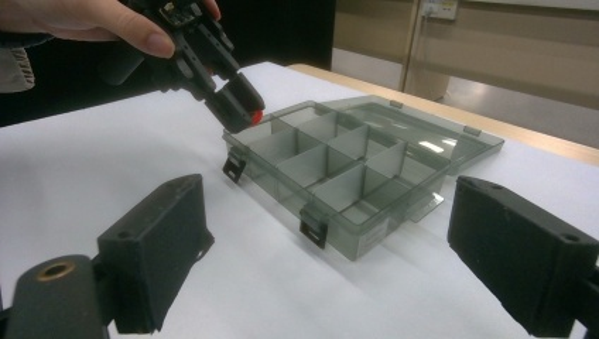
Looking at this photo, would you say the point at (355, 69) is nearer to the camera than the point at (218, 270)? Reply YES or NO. NO.
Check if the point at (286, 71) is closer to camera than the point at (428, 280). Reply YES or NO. NO.
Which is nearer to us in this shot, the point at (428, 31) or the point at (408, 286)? The point at (408, 286).
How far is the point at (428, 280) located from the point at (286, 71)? 19.9 in.
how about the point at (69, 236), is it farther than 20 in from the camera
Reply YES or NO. NO.
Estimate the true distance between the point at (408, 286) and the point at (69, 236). 11.0 in.
